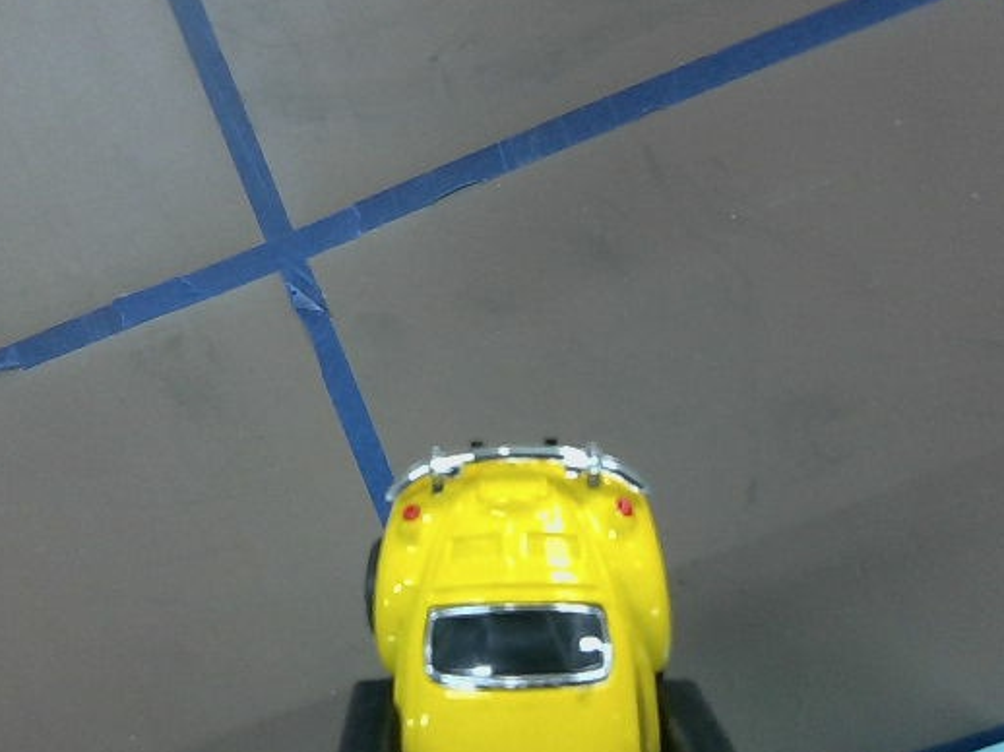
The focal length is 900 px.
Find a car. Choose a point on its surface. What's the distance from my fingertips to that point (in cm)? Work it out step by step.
Where the fingertips would meet: pixel (523, 733), depth ≈ 16.0 cm
Car: pixel (520, 594), depth ≈ 12.9 cm
Ahead = object depth − fingertip depth = 12.9 − 16.0 = -3.1 cm
Right of the fingertips ≈ -0.3 cm
Down from the fingertips ≈ -3.1 cm
Straight-line distance = √(ahead² + right² + down²) = √((-3.1)² + (-0.3)² + (-3.1)²) = 4.4 cm
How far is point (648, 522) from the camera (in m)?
0.15
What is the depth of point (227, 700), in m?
0.32
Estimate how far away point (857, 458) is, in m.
0.29
